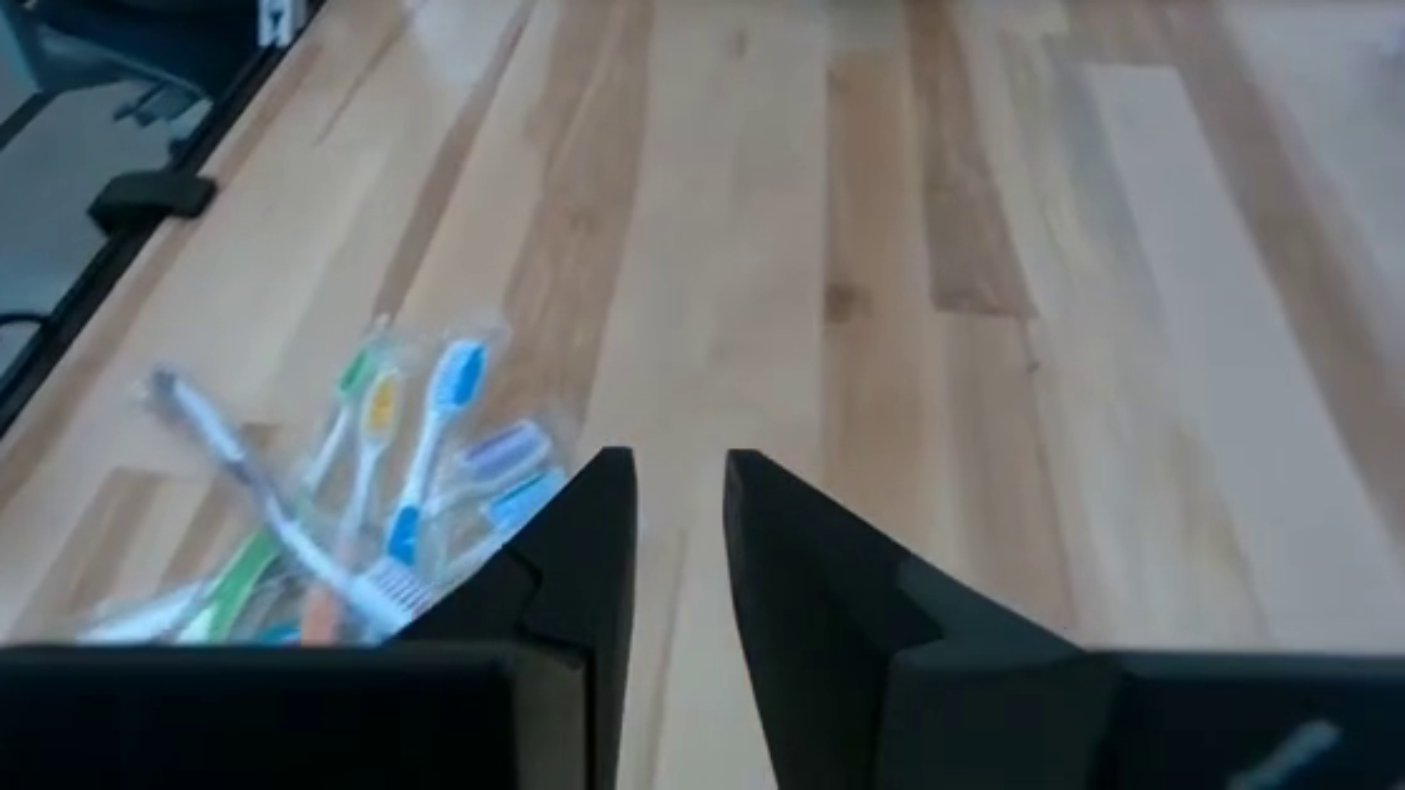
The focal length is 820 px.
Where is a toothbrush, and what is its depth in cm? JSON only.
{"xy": [460, 367], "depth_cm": 29.1}
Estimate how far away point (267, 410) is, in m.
0.323
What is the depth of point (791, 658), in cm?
7.8
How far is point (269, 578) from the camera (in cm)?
26.8
